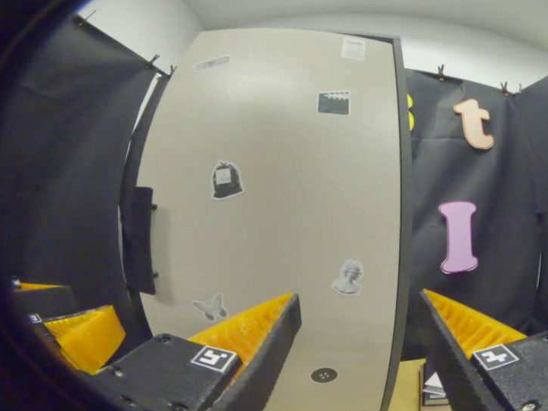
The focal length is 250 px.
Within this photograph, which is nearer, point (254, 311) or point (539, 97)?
point (254, 311)

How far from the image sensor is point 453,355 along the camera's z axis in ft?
0.200

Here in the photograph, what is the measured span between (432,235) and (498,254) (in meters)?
0.288

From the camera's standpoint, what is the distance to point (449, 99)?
2.510 feet

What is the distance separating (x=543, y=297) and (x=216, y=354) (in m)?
1.118

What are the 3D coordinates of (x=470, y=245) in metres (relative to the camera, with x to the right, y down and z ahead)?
(0.621, 0.155, 0.596)

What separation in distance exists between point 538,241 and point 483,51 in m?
1.239

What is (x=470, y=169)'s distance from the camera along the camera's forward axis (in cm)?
66.6

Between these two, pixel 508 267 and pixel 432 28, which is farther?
pixel 432 28

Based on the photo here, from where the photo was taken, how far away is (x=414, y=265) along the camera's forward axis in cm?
62.9

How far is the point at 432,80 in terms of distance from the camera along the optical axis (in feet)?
2.632

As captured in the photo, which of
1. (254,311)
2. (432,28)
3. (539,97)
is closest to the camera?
(254,311)

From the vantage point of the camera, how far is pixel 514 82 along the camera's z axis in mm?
657

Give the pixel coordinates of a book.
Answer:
[433,388]

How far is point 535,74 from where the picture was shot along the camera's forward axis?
1.951 feet

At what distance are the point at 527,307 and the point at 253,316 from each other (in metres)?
1.047

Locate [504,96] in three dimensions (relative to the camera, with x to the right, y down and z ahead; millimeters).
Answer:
(1069, -644, 688)

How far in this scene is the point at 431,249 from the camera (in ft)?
2.060
